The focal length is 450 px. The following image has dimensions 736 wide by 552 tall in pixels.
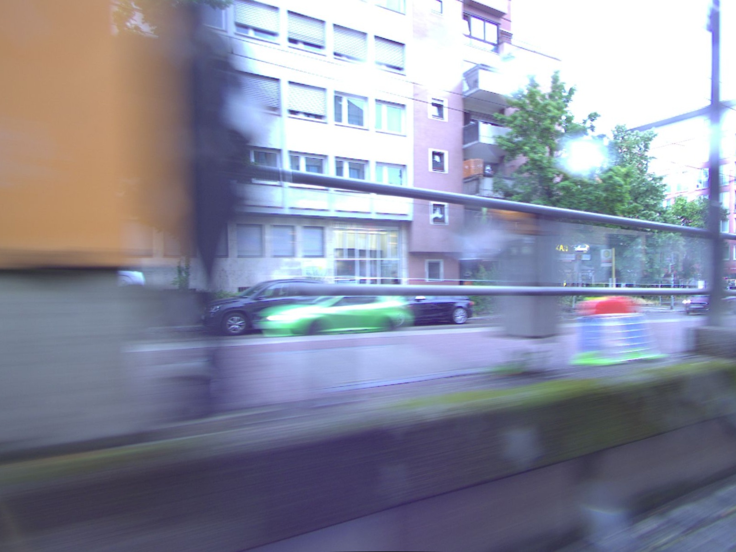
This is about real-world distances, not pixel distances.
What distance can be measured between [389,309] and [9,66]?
11.8m

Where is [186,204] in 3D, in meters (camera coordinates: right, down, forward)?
(-0.64, -0.25, 1.65)

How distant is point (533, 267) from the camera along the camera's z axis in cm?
246

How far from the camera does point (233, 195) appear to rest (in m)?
2.06

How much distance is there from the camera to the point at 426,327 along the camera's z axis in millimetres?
4605

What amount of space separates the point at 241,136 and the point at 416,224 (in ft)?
74.9

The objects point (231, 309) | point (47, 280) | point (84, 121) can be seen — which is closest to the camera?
point (47, 280)

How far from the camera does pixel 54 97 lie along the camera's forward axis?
50.6 inches

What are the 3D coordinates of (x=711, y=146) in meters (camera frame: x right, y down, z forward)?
(2.55, -0.92, 3.24)

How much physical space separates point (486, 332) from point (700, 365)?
5.05ft

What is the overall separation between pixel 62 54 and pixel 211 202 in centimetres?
52

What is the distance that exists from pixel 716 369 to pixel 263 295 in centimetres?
310

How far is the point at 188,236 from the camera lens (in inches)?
63.0

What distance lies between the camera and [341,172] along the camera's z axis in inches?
74.2

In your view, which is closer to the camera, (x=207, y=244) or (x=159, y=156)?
(x=207, y=244)

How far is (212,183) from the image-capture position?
1.62m

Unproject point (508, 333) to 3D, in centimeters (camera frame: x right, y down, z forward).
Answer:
(79, 31, 252)

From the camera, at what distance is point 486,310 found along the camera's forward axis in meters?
2.63

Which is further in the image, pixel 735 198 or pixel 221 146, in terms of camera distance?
pixel 735 198

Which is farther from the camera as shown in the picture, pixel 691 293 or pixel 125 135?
pixel 691 293

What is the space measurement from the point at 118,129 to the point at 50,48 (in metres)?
0.23

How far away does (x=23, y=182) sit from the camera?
4.45 feet

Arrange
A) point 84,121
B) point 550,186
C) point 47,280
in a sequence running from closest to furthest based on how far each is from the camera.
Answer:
1. point 47,280
2. point 84,121
3. point 550,186
